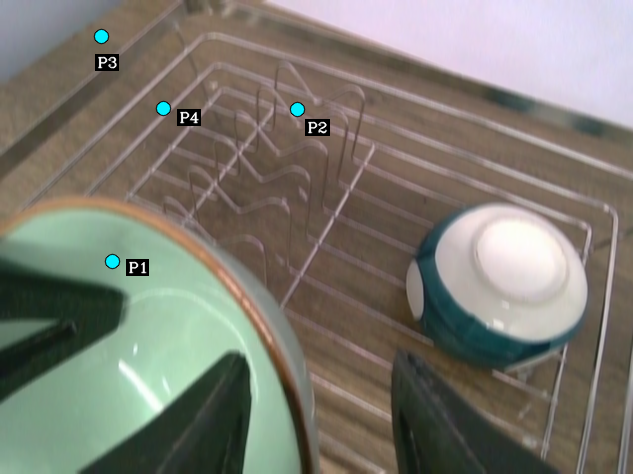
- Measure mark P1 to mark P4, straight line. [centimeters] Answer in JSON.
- {"value_cm": 35.2}
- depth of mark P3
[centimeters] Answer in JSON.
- {"value_cm": 48.5}
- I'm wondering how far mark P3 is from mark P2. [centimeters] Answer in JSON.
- {"value_cm": 28.6}
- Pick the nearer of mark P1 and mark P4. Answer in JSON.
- {"value": "mark P1"}
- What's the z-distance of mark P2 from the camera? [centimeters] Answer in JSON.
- {"value_cm": 41.9}
